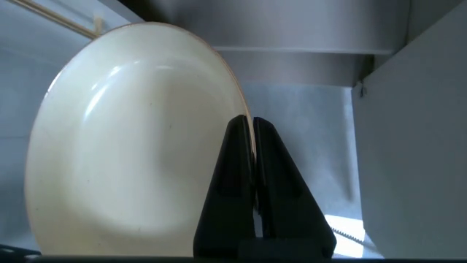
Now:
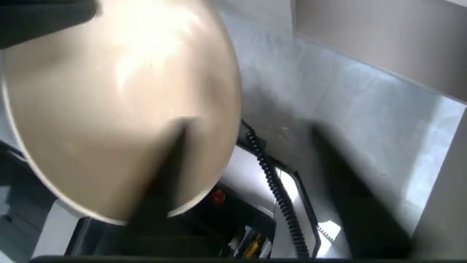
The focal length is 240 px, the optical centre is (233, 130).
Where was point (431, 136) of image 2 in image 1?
[348, 116]
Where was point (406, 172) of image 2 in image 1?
[343, 148]
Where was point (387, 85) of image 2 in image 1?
[303, 91]
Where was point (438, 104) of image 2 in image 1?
[342, 93]
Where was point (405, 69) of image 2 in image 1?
[299, 80]
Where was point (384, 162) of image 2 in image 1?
[325, 147]
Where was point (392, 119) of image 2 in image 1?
[317, 114]
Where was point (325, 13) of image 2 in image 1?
[235, 62]
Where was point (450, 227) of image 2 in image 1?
[360, 175]
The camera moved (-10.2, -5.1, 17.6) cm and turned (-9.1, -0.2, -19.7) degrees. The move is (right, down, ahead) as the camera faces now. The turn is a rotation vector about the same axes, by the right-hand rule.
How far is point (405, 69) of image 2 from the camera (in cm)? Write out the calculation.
In image 1: (299, 80)
Lens distortion: small
Corrected for the turn = (299, 80) rotated by (9.1, 0.2, 19.7) degrees = (323, 66)
Shift in x = 323 - 405 = -82 px
Pixels from centre = 323 - 233 = 90 px
Depth = (focal length * move right - pixels from centre * move ahead) / shift = (240 * (-10.2) - 90 * 17.6) / (-82) = (-2448 - 1584) / (-82) = -4032 / (-82) = 49.2 cm
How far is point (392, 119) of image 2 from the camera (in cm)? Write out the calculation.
In image 1: (317, 114)
Lens distortion: small
Corrected for the turn = (317, 114) rotated by (9.1, 0.2, 19.7) degrees = (326, 106)
Shift in x = 326 - 392 = -66 px
Pixels from centre = 326 - 233 = 93 px
Depth = (focal length * move right - pixels from centre * move ahead) / shift = (240 * (-10.2) - 93 * 17.6) / (-66) = (-2448 - 1636.8) / (-66) = -4084.8 / (-66) = 61.9 cm
